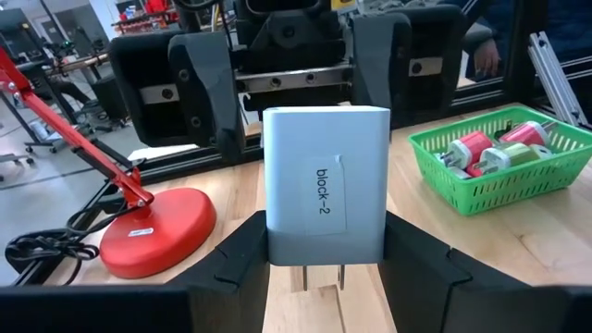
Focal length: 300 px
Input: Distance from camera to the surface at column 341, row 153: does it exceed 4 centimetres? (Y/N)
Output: Y
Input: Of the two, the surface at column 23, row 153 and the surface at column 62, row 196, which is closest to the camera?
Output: The surface at column 62, row 196
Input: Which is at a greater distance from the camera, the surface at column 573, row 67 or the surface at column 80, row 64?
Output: The surface at column 80, row 64
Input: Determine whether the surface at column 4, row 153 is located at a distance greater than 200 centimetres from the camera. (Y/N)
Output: Y
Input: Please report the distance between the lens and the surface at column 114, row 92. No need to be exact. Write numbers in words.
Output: Three hundred seventy-nine centimetres
